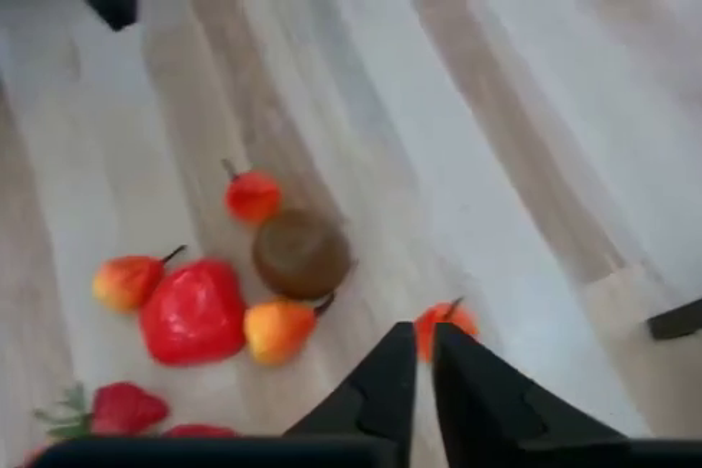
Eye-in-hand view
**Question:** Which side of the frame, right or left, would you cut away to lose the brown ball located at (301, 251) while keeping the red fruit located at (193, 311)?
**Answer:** right

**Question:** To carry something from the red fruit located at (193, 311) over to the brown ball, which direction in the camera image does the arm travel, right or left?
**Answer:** right

